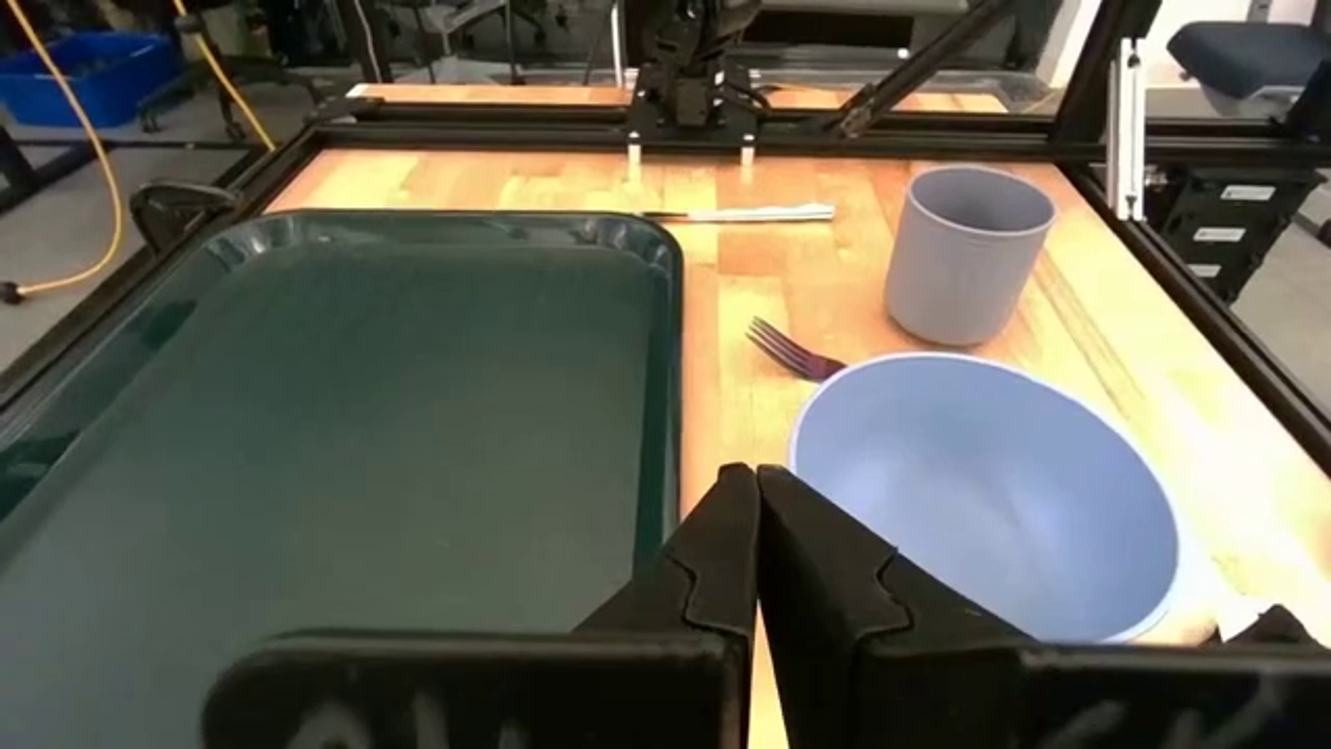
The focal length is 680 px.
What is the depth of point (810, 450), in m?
0.307
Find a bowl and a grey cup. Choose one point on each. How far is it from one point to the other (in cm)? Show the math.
Bowl: pixel (959, 454), depth ≈ 33.8 cm
Grey cup: pixel (953, 304), depth ≈ 41.4 cm
Gap in the image plane ≈ 8.9 cm
Depth gap = 41.4 − 33.8 = 7.6 cm
Straight-line distance = √(gap in the image plane² + depth gap²) = √(8.9² + 7.6²) = 11.7 cm
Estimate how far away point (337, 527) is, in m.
0.334
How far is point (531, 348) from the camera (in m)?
0.435
